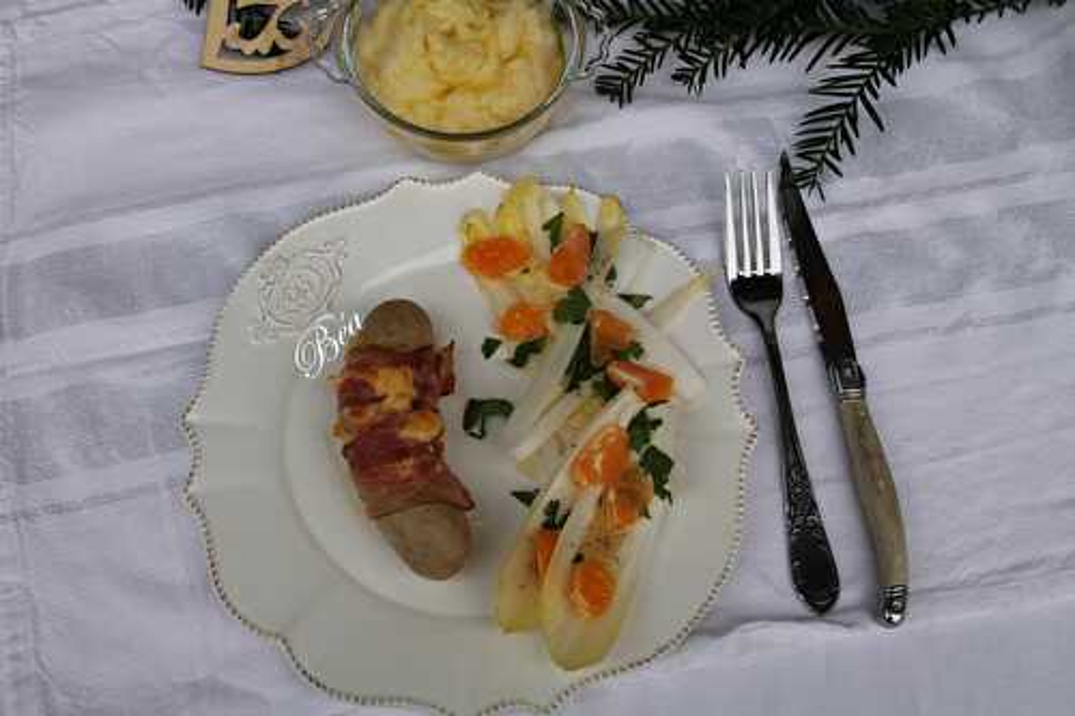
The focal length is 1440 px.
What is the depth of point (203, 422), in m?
0.652
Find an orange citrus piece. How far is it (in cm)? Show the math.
Position in the image: (495, 256)
Edges: (463, 261), (529, 252)
Size in the image = √((529 - 463)² + (261 - 252)²) = 67 px
Physical size ≈ 3.2 cm
Distance = focal length × physical size / size in the image = 1440 × 3.2 / 67 = 68.8 cm
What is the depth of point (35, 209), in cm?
72.0
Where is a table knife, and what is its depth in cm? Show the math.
Position in the image: (850, 405)
Edges: (785, 155), (901, 620)
Size in the image = √((901 - 785)² + (620 - 155)²) = 479 px
Physical size ≈ 22.0 cm
Distance = focal length × physical size / size in the image = 1440 × 22.0 / 479 = 66.1 cm
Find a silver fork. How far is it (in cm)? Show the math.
Position in the image: (764, 306)
Edges: (738, 173), (820, 611)
Size in the image = √((820 - 738)² + (611 - 173)²) = 446 px
Physical size ≈ 21.5 cm
Distance = focal length × physical size / size in the image = 1440 × 21.5 / 446 = 69.4 cm
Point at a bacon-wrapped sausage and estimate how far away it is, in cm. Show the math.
Position in the image: (403, 437)
Edges: (379, 306), (428, 577)
Size in the image = √((428 - 379)² + (577 - 306)²) = 275 px
Physical size ≈ 12.0 cm
Distance = focal length × physical size / size in the image = 1440 × 12.0 / 275 = 62.8 cm
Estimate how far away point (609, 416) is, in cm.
64.4
